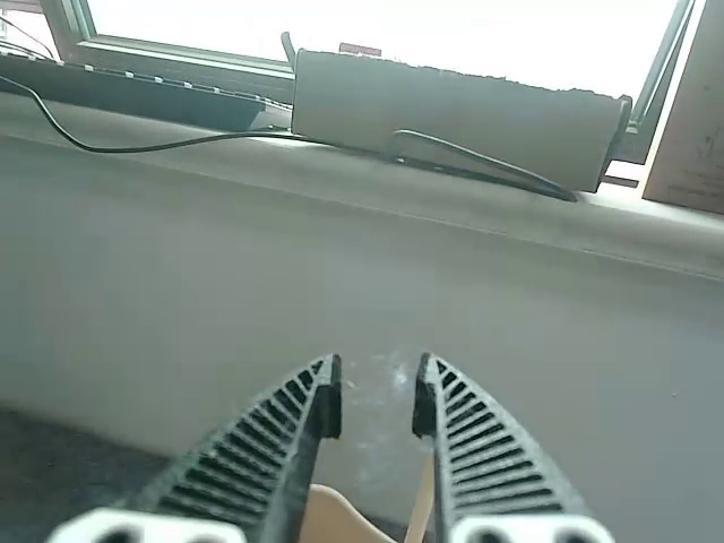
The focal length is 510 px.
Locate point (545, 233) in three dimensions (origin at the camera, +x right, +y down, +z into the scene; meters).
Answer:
(0.101, -0.023, 0.300)

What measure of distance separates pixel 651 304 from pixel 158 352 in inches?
14.39

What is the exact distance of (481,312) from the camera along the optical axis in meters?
0.344

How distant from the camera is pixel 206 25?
0.666 m

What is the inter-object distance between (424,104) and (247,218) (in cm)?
16.1

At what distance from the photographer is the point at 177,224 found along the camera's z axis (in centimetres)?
38.6

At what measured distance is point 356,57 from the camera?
0.277 m

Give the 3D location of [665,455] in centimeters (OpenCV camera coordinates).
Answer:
(19.2, 12.1, 33.8)

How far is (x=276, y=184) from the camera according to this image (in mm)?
337

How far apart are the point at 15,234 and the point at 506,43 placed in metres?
0.534

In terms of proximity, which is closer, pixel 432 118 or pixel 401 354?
pixel 432 118

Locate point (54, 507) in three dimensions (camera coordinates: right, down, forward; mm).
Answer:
(-234, 172, 372)

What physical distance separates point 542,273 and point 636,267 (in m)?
0.054

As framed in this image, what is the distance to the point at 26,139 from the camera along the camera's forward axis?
1.255 feet

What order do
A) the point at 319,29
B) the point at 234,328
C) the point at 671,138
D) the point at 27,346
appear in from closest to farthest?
1. the point at 671,138
2. the point at 234,328
3. the point at 27,346
4. the point at 319,29

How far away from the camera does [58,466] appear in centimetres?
41.2

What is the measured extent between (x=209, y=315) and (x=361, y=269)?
131 mm

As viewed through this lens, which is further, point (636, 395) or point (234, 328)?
point (234, 328)

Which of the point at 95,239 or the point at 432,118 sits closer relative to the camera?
the point at 432,118

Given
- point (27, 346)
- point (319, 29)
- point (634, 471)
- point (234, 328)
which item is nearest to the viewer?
point (634, 471)

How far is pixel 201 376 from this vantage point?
1.362ft

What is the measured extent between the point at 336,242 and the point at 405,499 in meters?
0.207

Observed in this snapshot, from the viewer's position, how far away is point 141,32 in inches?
27.26
